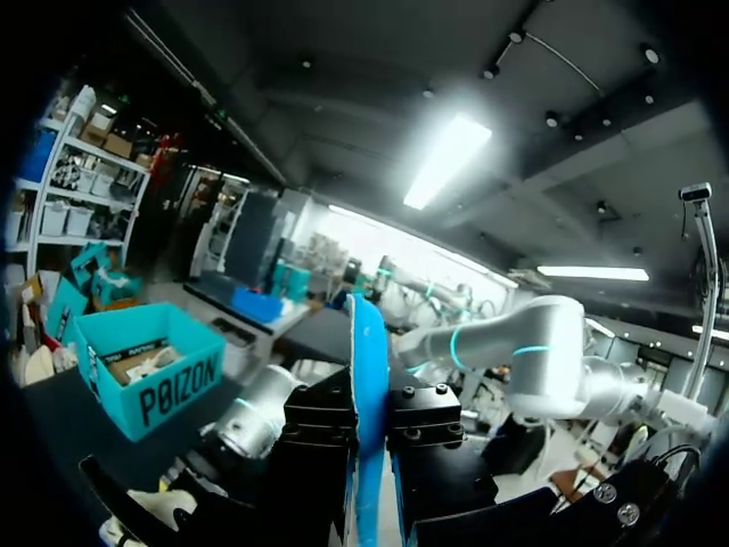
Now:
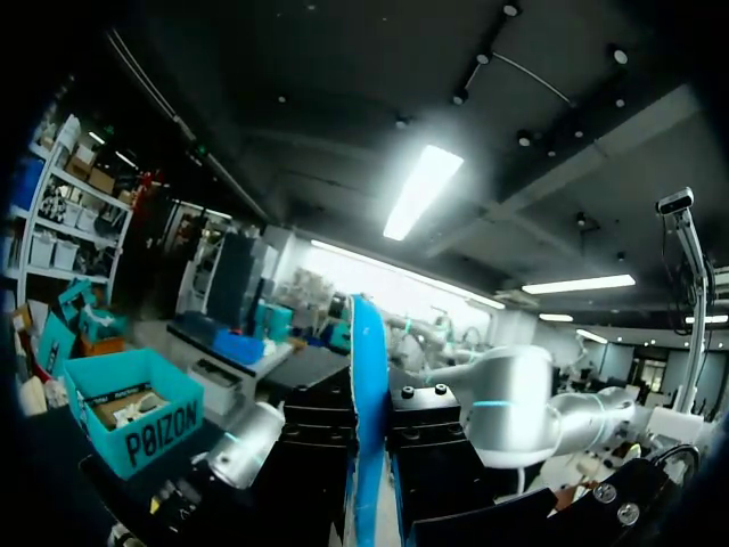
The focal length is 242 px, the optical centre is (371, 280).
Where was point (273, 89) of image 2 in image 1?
[298, 54]
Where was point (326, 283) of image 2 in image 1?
[342, 248]
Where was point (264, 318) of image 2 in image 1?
[283, 278]
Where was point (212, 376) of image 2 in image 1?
[228, 336]
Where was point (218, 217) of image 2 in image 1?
[235, 180]
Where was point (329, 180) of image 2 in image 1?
[351, 145]
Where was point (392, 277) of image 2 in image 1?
[409, 246]
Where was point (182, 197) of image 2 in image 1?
[200, 162]
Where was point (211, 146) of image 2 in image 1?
[231, 110]
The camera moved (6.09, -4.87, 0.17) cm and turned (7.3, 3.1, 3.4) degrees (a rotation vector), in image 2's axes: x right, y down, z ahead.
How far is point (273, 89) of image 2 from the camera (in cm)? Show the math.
Match in image 1: (298, 54)
Lens distortion: too large to triangulate
Depth ≈ 190.5 cm
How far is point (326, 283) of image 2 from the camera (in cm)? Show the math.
Match in image 1: (342, 248)
Lens distortion: small
Without the rotation = (342, 248) rotated by (-7.3, -3.1, -3.4) degrees = (328, 281)
Shift in x = 328 - 326 = 2 px, too small to triangulate
Depth ≈ 481.7 cm
